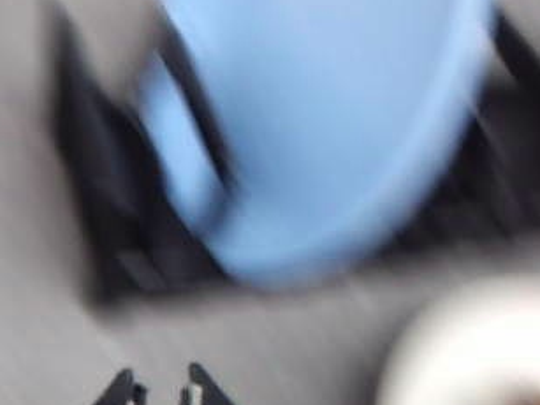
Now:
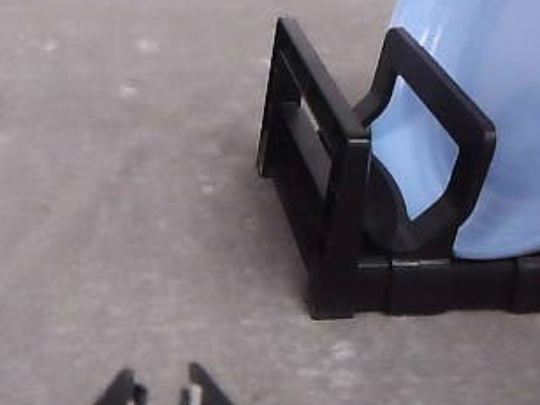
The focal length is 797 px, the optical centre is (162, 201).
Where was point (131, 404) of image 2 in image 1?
on the gripper
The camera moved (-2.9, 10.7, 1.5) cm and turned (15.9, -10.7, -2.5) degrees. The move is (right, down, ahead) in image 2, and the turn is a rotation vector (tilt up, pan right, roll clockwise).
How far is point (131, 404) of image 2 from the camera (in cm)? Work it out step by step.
In image 1: it moves with the camera, so can't triangulate
Depth ~ 11.2 cm
